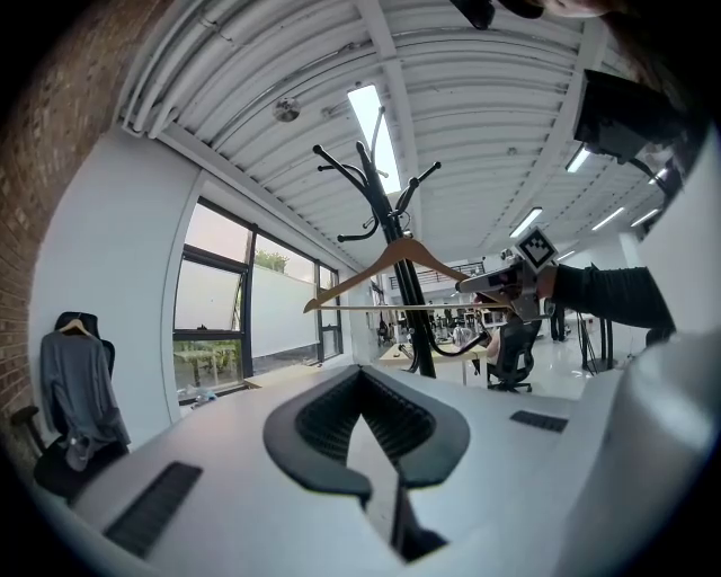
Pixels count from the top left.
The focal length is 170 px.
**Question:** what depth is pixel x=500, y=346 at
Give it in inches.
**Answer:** 53.5

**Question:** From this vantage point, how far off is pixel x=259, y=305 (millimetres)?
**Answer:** 2144

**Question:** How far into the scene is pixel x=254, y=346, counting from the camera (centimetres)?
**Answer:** 194.5

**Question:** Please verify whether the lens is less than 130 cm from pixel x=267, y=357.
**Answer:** No.

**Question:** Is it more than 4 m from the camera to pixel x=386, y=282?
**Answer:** Yes.

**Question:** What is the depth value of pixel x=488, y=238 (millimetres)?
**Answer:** 3551

